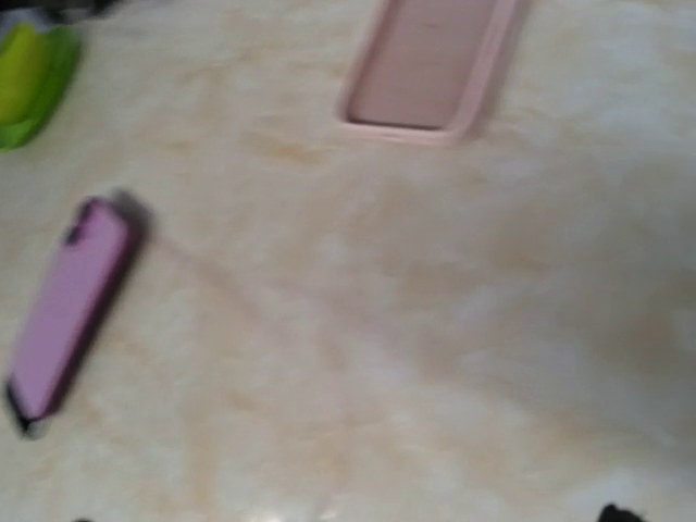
Prompt: I wonder if the point near (32, 76) is further away from the camera than the purple phone near (71, 310).
Response: Yes.

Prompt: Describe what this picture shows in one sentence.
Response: A blurry view of a beige marbled surface with a narrow purple object with dark edges on the left, a shallow pink tray-like object at the top, and a bright green and yellow item in the upper left.

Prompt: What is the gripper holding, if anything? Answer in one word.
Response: Nothing

Prompt: Quick one: point (30, 327) nearer the lens than the pink case near (430, 65)?
Response: No.

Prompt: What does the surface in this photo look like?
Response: Beige, marble-patterned surface

